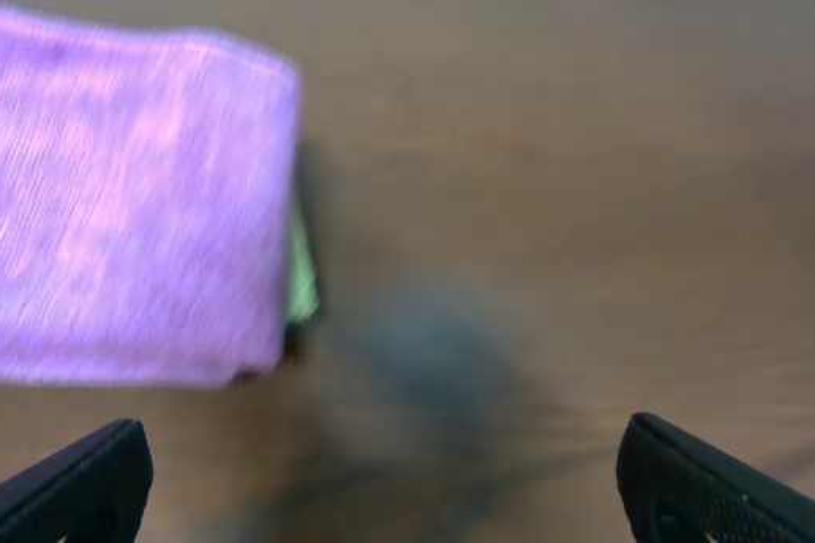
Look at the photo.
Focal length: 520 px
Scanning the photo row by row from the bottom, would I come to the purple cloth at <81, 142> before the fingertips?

no

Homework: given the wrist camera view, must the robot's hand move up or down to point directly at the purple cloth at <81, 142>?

up

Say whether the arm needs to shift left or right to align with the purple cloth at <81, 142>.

left

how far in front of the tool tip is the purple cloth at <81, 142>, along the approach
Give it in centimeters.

12.7cm

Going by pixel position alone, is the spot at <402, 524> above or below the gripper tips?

below

